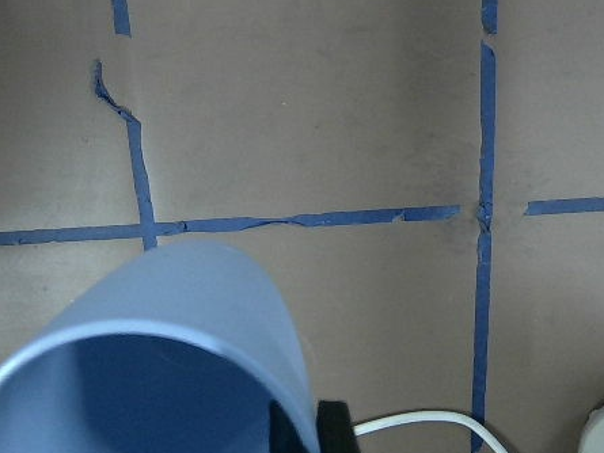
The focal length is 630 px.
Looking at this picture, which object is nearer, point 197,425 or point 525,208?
point 197,425

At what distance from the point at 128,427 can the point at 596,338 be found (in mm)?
390

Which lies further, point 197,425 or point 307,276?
point 307,276

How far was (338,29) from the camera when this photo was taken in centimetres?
40.5

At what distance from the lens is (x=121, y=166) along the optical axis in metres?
0.43

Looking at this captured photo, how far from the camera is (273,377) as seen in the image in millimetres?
133

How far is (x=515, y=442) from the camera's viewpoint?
500mm

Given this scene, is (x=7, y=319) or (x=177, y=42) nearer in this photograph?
(x=177, y=42)

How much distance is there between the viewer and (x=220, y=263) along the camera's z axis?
19.7 cm

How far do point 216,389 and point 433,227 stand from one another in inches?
10.28

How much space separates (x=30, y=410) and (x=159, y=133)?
287mm

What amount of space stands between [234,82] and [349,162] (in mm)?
95

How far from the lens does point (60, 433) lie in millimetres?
169

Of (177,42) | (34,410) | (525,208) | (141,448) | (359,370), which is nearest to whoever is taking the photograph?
(34,410)

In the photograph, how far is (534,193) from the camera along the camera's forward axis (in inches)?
17.38

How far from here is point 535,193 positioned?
1.449 ft

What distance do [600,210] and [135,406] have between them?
36.3cm

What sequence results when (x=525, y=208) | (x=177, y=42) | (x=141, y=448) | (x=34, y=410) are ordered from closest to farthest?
(x=34, y=410) → (x=141, y=448) → (x=177, y=42) → (x=525, y=208)

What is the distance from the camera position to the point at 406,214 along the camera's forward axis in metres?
0.44

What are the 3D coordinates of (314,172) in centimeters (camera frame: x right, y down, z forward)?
(0.8, -3.7, 43.3)

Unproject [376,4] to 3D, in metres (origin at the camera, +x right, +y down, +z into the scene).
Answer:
(0.048, -0.142, 0.401)

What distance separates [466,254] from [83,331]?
0.36 meters

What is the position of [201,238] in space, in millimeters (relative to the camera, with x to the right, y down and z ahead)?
(-72, 8, 444)
